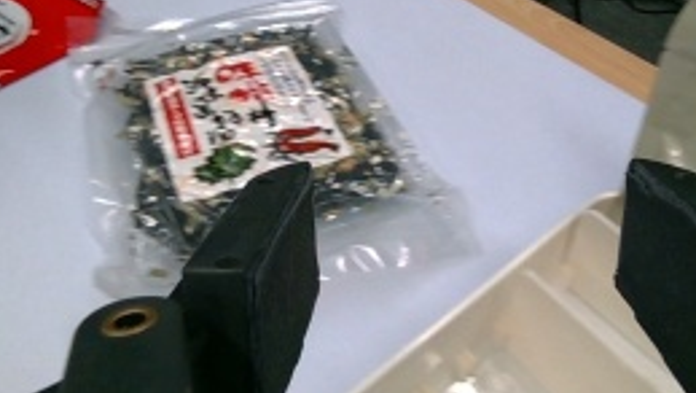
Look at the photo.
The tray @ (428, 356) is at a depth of 0.236m.
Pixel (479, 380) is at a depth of 0.266m.
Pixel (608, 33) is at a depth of 1.568m.
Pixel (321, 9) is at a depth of 0.453m.
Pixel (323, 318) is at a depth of 0.296m.
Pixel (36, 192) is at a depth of 0.355m.
